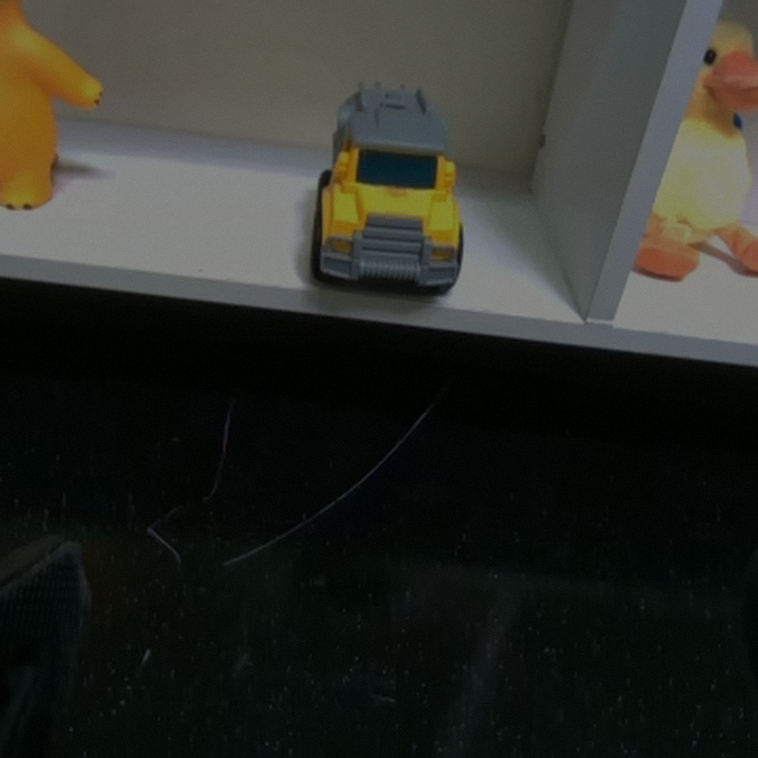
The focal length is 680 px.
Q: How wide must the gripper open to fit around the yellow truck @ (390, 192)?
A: Around 5.4cm.
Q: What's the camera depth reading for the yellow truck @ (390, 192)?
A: Around 26.9cm.
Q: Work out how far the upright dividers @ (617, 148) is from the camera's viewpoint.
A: Around 28.2cm.
